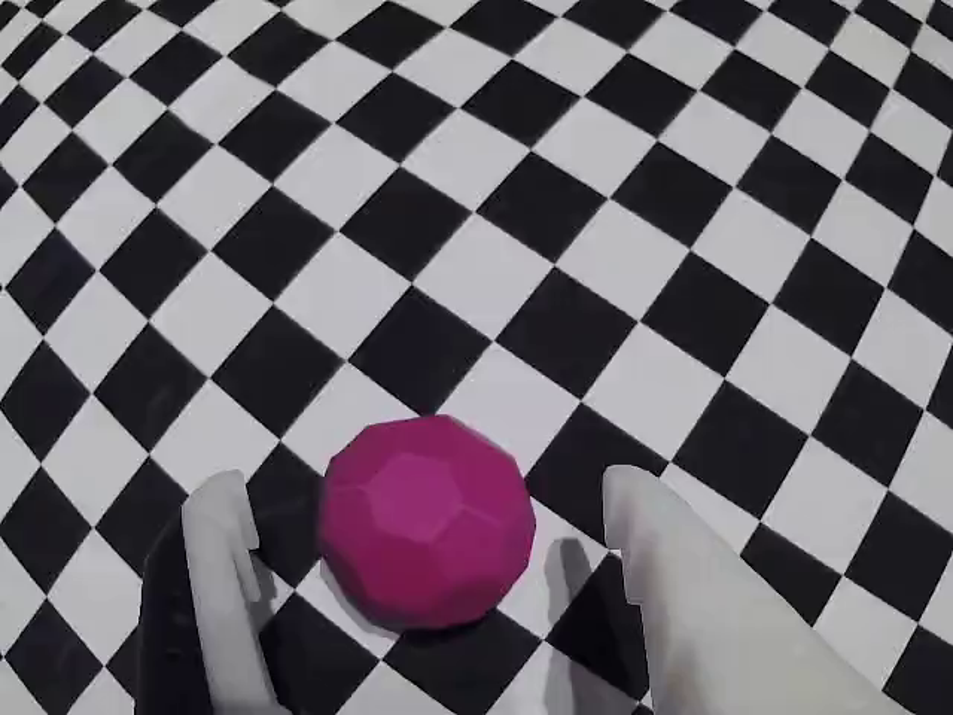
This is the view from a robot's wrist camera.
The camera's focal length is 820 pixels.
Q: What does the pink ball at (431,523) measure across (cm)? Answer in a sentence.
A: The real-world width of the pink ball at (431,523) is close to 3 cm.
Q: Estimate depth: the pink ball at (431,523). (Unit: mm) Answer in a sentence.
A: The pink ball at (431,523) appears at a camera distance of 109 mm.
